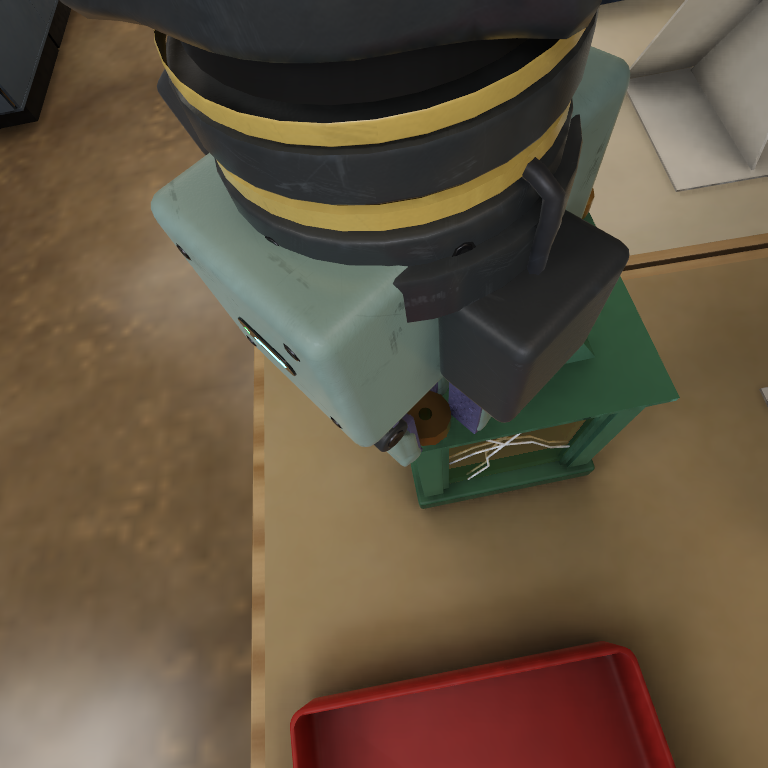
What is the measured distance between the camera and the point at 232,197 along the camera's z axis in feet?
0.263

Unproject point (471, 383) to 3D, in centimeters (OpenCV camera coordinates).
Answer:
(1.9, 0.0, 10.5)

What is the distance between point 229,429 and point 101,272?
2.789ft

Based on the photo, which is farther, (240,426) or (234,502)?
(240,426)

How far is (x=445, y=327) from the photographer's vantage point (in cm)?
9.3

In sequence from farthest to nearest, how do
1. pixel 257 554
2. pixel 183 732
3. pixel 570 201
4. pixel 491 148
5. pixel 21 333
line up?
1. pixel 21 333
2. pixel 183 732
3. pixel 257 554
4. pixel 570 201
5. pixel 491 148

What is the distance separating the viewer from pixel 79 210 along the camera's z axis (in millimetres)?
1882

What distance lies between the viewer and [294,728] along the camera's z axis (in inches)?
12.79

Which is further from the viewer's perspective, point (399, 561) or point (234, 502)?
point (234, 502)

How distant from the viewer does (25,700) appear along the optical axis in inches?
46.37

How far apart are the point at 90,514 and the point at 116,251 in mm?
970

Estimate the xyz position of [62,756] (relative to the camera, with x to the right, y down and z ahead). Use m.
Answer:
(-0.758, 0.878, 1.118)

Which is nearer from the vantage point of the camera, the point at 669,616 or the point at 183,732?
the point at 669,616

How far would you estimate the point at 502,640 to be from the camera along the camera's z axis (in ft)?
1.212

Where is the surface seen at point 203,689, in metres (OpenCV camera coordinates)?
(-0.433, 0.734, 1.140)

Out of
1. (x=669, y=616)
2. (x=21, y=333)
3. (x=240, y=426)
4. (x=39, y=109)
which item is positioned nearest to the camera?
(x=669, y=616)

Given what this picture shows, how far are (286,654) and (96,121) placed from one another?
251.0 centimetres

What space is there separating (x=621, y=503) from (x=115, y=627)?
132.2cm

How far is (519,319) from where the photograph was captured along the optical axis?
0.269ft

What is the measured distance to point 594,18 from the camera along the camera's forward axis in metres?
0.062

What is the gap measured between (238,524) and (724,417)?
1.172 meters

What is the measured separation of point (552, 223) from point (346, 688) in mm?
399

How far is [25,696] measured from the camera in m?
1.181
